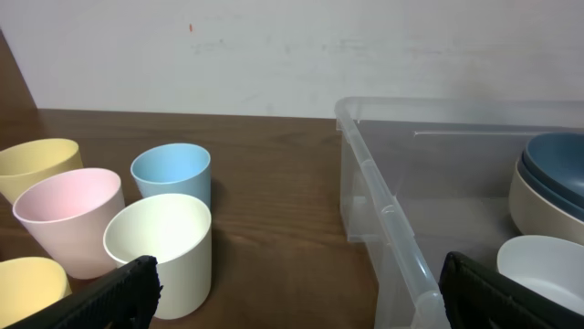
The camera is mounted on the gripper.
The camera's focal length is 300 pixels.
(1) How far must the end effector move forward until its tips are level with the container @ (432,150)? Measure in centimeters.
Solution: 25.1 centimeters
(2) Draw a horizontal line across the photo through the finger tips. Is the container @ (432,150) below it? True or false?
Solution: false
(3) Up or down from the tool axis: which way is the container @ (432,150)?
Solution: down
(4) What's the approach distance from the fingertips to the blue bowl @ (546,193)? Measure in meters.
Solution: 0.162 meters
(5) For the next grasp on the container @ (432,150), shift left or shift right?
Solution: right
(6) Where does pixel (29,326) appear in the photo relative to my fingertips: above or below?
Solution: below
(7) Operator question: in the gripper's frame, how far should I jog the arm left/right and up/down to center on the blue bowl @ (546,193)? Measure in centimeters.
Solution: right: 23.4 centimeters; down: 7.0 centimeters
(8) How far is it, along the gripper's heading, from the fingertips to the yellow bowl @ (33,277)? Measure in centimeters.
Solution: 7.5 centimeters
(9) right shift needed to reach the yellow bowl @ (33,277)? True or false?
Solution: false
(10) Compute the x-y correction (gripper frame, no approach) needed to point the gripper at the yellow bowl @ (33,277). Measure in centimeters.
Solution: left: 17.7 centimeters; down: 8.4 centimeters
